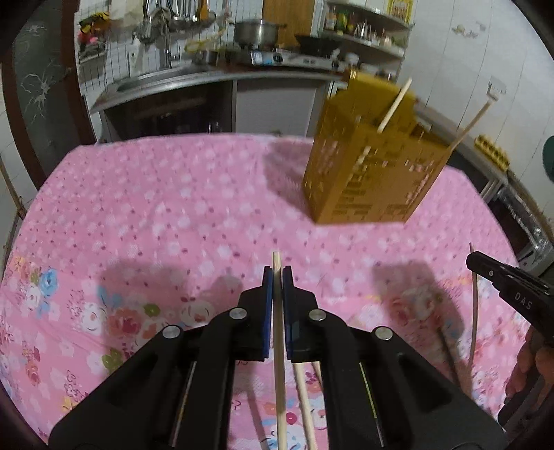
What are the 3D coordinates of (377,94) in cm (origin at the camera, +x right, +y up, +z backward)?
(11.6, 14.6, -19.6)

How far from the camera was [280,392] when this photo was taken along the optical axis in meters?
0.091

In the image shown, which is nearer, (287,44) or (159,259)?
(159,259)

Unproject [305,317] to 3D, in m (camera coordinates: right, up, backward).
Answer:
(0.011, -0.037, -0.075)

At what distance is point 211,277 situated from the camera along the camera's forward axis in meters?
0.188

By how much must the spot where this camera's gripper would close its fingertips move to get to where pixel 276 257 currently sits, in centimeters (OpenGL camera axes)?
(0.0, 1.1, -0.6)

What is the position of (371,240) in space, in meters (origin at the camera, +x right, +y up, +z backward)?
(0.115, -0.024, -0.244)

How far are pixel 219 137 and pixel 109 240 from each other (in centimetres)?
24.7

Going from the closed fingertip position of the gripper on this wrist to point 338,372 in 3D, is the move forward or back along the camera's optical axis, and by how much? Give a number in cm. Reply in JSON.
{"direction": "back", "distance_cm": 8.4}

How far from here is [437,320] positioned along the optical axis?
179 mm

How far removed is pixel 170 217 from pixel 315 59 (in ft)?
3.969

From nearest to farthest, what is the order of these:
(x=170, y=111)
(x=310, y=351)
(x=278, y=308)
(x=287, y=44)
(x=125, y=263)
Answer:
(x=310, y=351), (x=278, y=308), (x=125, y=263), (x=170, y=111), (x=287, y=44)

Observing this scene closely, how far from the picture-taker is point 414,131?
235 millimetres

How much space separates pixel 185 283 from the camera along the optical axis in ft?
0.589

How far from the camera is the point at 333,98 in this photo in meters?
0.199

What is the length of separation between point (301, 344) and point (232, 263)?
0.481ft

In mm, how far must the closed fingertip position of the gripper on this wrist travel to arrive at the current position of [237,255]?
86

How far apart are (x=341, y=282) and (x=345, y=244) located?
0.049m

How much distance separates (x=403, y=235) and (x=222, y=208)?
9.40 inches

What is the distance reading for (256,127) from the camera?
3.533 ft

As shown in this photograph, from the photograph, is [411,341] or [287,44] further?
[287,44]

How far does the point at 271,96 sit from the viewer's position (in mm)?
972

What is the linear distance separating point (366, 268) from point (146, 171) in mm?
321

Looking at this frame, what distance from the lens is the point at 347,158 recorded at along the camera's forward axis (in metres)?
0.179

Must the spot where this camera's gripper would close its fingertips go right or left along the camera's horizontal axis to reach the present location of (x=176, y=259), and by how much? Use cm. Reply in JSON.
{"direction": "left", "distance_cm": 9.9}

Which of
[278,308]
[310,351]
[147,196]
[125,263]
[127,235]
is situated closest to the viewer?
[310,351]

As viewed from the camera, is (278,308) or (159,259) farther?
(159,259)
